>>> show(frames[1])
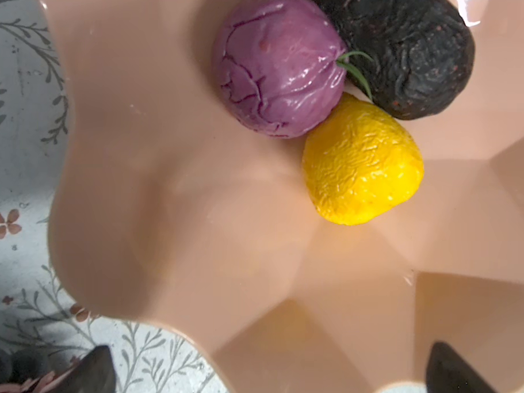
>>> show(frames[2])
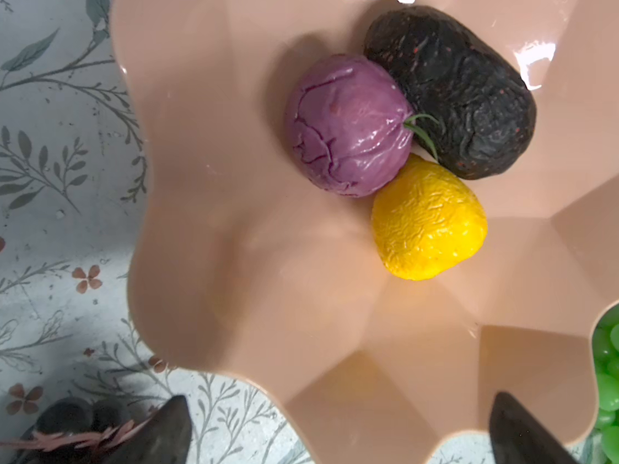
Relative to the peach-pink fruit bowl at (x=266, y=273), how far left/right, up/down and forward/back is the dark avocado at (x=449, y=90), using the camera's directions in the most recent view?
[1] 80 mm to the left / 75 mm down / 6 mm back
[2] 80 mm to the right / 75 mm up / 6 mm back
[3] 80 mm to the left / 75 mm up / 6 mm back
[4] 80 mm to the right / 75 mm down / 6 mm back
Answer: [2] 80 mm to the right / 75 mm up / 6 mm back
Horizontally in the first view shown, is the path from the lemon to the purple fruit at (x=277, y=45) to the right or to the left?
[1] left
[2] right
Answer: [1] left
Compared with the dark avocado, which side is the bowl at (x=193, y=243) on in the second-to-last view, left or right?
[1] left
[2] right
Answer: [1] left
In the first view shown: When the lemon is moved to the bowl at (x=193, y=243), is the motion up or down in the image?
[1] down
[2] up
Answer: [1] down
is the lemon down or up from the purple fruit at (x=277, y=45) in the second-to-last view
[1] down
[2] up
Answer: [1] down
